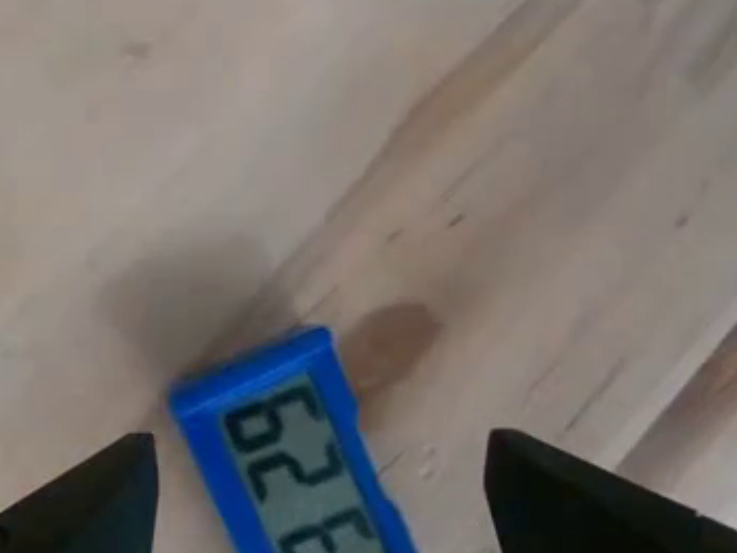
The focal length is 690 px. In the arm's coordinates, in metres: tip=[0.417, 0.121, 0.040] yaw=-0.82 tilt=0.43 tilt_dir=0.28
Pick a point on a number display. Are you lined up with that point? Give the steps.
Number display: pixel (300, 494)
Where the gripper would land: (290, 432)
Gap right in the picture ≈ 0.002 m
Gap up in the picture ≈ -0.013 m
Picture right, in the arm's axes = (cos(yaw), sin(yaw)) = (cos(-0.82), sin(-0.82)) = (0.682, -0.731)
Picture up, in the arm's axes = (-sin(yaw), cos(yaw)) = (0.731, 0.682)
Move = gap right * picture right + gap up * picture up = 0.002 * (0.682, -0.731) + (-0.013) * (0.731, 0.682) = (-0.008, -0.010) m
Target = tip + move = (0.417, 0.121) + (-0.008, -0.010) = (0.409, 0.111) m
Distance to move = sqrt((-0.008)^2 + (-0.010)^2) = 0.013 m
Lined up (within 0.02 m)? 0.013 < 0.02, so yes
